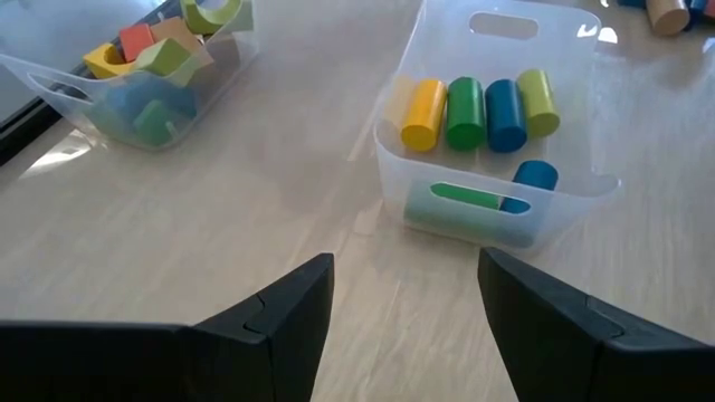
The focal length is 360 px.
Input: Within the frame, could more equal-width items be lined up side by side to the left of the green cylinder seen at column 465, row 96 than to its right?
Output: Yes.
Input: Would tapping the green cylinder seen at column 465, row 96 from the right move it closer to the middle of the image?
Output: Yes.
